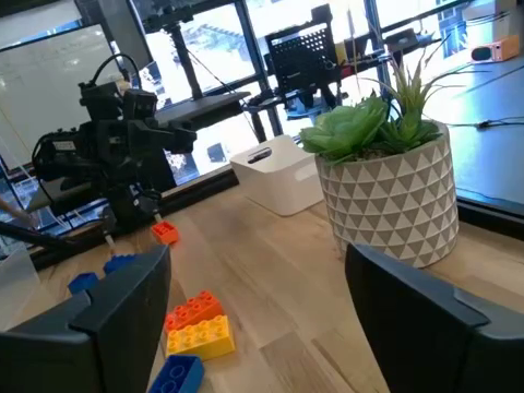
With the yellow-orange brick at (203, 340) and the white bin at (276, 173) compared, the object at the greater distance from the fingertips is the white bin.
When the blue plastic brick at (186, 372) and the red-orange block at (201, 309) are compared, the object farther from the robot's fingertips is the red-orange block.
